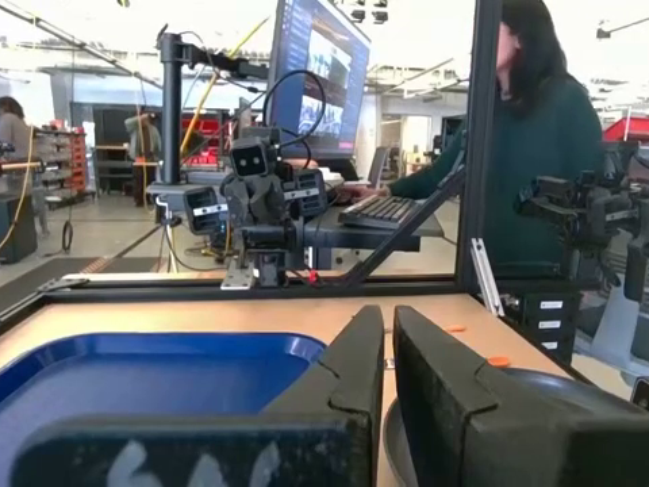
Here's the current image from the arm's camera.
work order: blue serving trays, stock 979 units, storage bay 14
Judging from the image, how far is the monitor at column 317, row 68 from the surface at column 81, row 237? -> ~3.773 m
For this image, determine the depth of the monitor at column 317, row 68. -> ~1.079 m
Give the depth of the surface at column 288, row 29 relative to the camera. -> ~0.921 m
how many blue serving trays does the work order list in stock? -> it lists 979 units in stock.
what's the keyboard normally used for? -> typing on a computer
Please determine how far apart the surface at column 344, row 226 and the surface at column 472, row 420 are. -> ~1.061 m
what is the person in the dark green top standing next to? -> they're standing next to a desk with a keyboard on it.
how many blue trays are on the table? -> there is one blue tray.
